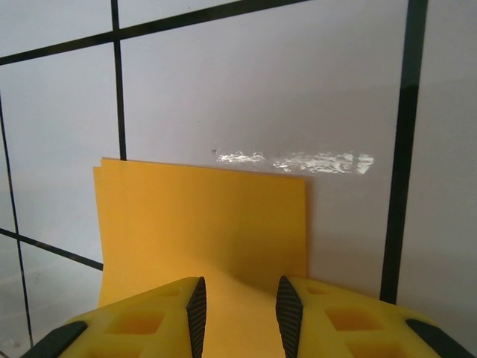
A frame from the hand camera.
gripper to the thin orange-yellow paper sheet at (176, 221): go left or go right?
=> left
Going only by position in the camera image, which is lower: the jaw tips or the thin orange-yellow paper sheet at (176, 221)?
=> the jaw tips
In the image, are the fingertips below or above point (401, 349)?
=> above
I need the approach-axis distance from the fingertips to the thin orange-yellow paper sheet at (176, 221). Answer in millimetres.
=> 24
